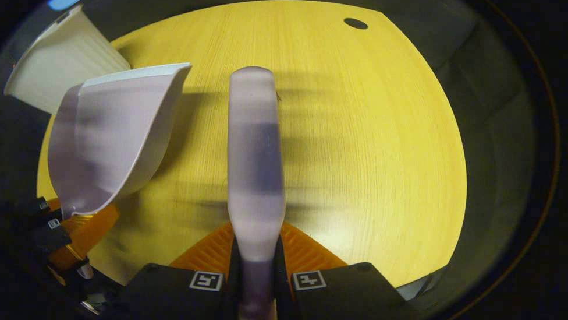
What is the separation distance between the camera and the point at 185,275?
2.32 inches

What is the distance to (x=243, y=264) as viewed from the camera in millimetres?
93

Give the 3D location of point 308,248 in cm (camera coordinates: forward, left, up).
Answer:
(9.9, -1.7, -6.0)

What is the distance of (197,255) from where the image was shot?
83 mm

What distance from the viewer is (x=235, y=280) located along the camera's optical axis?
0.069m

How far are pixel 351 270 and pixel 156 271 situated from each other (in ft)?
0.297

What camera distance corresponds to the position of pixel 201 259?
8.0cm

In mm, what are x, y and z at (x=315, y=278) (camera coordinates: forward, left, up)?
(67, -17, -60)

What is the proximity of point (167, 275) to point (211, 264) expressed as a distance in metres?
0.026

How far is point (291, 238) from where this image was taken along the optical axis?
111 mm

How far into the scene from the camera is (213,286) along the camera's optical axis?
5.6 cm

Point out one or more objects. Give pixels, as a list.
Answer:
- small lilac broom [255,154]
- bin [59,63]
- dustpan [112,136]

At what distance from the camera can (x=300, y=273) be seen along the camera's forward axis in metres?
0.072
